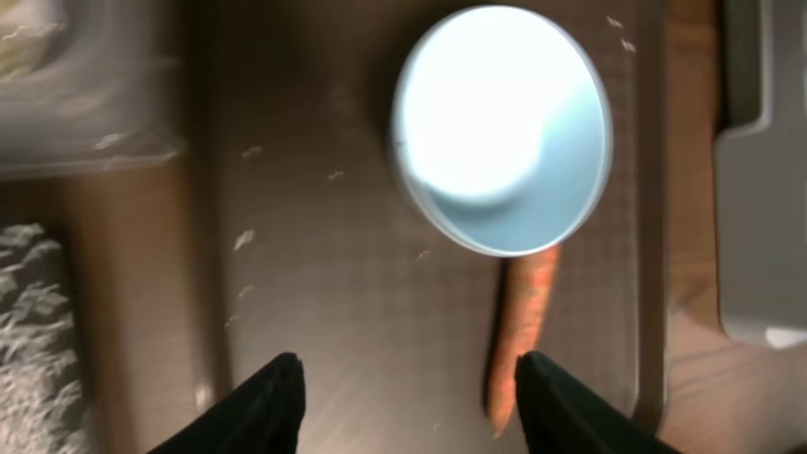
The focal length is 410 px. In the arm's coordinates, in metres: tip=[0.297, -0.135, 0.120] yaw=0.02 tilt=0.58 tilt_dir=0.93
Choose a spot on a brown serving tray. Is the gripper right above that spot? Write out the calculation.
Brown serving tray: pixel (357, 291)
Where the gripper would land: (312, 288)
Offset right in the image ≈ 0.025 m
Offset up in the image ≈ -0.003 m
Image right, in the arm's axes = (cos(yaw), sin(yaw)) = (cos(0.02), sin(0.02)) = (1.000, 0.020)
Image up, in the arm's axes = (-sin(yaw), cos(yaw)) = (-0.020, 1.000)
Move = offset right * image right + offset up * image up = 0.025 * (1.000, 0.020) + (-0.003) * (-0.020, 1.000) = (0.025, -0.003) m
Goal = tip + move = (0.297, -0.135) + (0.025, -0.003) = (0.322, -0.138) m
Length of the move = sqrt(0.025^2 + (-0.003)^2) = 0.025 m
Lined up (within 0.02 m)? 0.025 >= 0.02, so no
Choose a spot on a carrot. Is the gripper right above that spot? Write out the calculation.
Carrot: pixel (531, 273)
Where the gripper would land: (312, 288)
Offset right in the image ≈ 0.119 m
Offset up in the image ≈ 0.007 m
Image right, in the arm's axes = (cos(yaw), sin(yaw)) = (cos(0.02), sin(0.02)) = (1.000, 0.020)
Image up, in the arm's axes = (-sin(yaw), cos(yaw)) = (-0.020, 1.000)
Move = offset right * image right + offset up * image up = 0.119 * (1.000, 0.020) + 0.007 * (-0.020, 1.000) = (0.119, 0.009) m
Goal = tip + move = (0.297, -0.135) + (0.119, 0.009) = (0.416, -0.126) m
Length of the move = sqrt(0.119^2 + 0.009^2) = 0.119 m
Lined up (within 0.02 m)? 0.119 >= 0.02, so no
